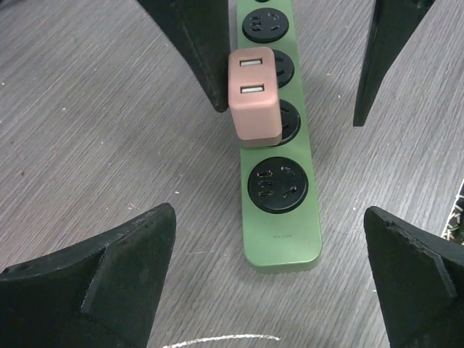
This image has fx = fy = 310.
Moving straight along its axis, the tool tip reaches the level of the round socket located at (278, 185) after 0.034 m.
To be level with the pink charger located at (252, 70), the gripper must still advance 0.066 m.
The left/right displacement of the pink charger relative to the tool tip is 0.009 m left.
The lateral move that lines the hand up with the round socket located at (278, 185) is 0.005 m right.
Taken left-right from the claw, the green power strip is located 0.007 m right.
In the pointing direction, the distance still to close between the jaws and the green power strip is 0.008 m.
